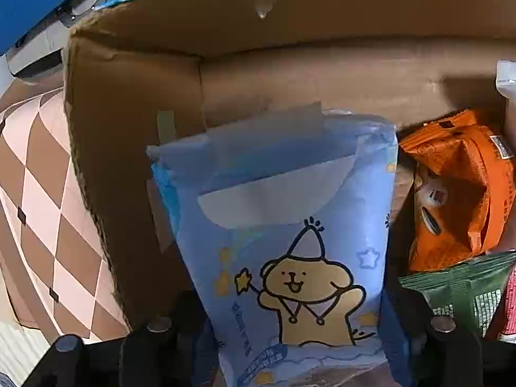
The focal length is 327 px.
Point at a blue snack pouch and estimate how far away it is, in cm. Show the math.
Position in the image: (285, 239)
Edge pixels: (192, 283), (388, 226)
Size in the image = √((388 − 192)² + (283 − 226)²) = 204 px
Real size ≈ 5.6 cm
Distance = focal length × real size ÷ size in the image = 327 × 5.6 ÷ 204 = 9.0 cm
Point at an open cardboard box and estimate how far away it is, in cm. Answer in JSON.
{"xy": [126, 133], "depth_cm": 9.4}
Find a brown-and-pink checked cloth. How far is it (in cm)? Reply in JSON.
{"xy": [40, 197], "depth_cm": 19.9}
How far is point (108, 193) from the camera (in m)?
0.085
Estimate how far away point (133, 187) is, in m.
0.098
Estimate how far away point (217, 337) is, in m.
0.088
